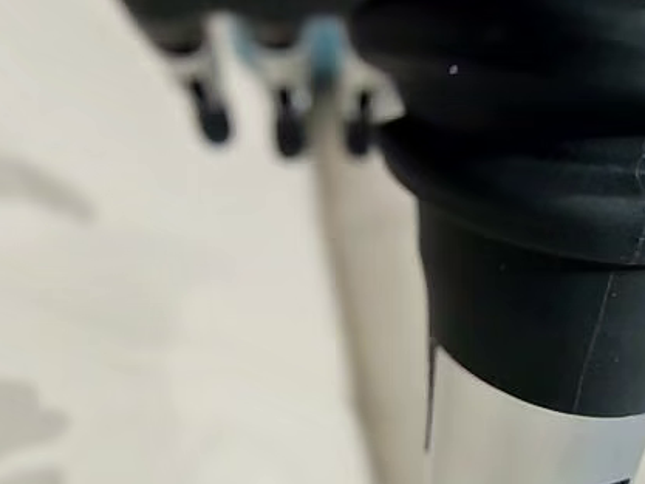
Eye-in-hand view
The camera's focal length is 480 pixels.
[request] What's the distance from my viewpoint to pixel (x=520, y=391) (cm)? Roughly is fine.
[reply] 8 cm.
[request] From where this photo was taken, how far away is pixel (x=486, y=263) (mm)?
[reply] 78 mm.
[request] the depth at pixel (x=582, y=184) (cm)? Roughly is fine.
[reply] 6 cm.
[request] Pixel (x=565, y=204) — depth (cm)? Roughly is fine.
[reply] 6 cm.
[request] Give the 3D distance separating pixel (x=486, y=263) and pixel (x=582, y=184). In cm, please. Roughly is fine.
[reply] 2 cm.
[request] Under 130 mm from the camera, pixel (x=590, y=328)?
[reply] Yes.
